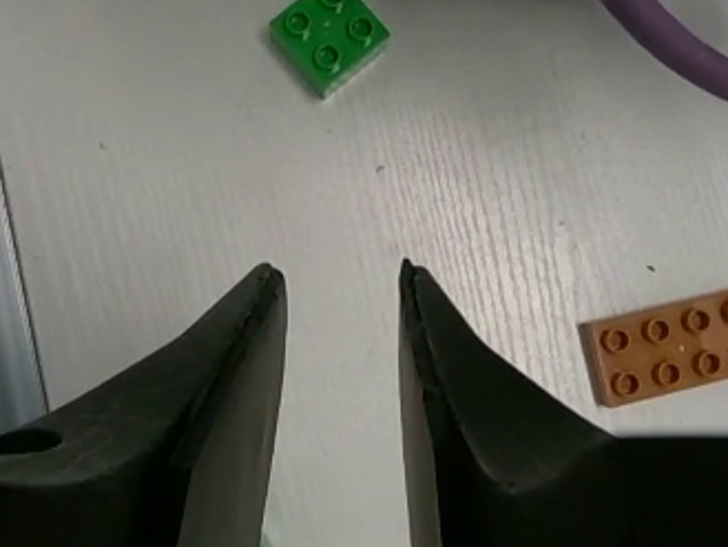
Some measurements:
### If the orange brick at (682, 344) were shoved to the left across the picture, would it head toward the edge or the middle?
the middle

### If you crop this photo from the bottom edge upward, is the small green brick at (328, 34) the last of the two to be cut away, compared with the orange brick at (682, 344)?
yes

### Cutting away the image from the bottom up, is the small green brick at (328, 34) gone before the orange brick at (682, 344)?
no

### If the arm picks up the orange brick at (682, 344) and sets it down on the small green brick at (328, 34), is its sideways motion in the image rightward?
no

